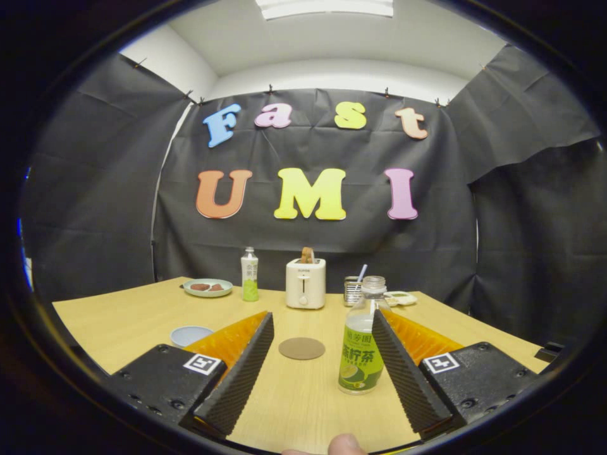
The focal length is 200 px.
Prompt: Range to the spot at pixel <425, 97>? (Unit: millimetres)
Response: 872

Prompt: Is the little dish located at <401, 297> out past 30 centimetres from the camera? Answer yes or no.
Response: yes

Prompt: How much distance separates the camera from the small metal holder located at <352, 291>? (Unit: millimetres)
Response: 606

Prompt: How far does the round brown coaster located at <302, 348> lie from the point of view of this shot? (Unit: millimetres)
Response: 322

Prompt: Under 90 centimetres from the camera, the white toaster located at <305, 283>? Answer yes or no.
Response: yes

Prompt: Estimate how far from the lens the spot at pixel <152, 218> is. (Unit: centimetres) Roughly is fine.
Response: 101

